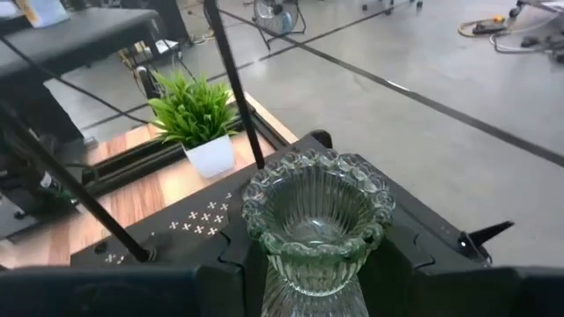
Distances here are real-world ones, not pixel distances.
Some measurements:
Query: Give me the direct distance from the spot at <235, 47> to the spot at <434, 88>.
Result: About 211.7 cm
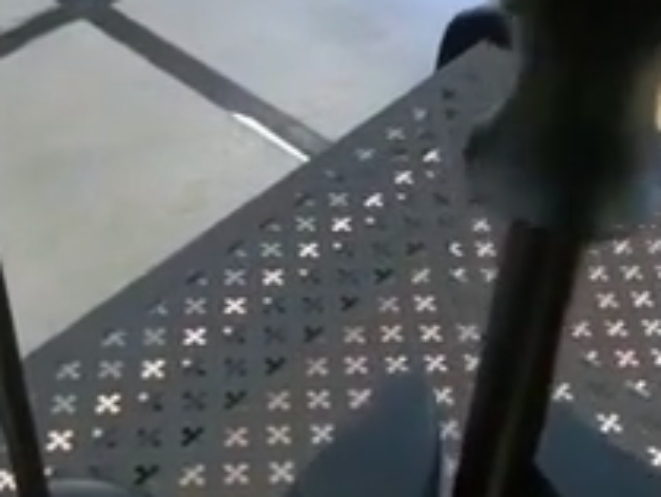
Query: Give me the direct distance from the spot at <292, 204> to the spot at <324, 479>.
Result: About 46.1 cm
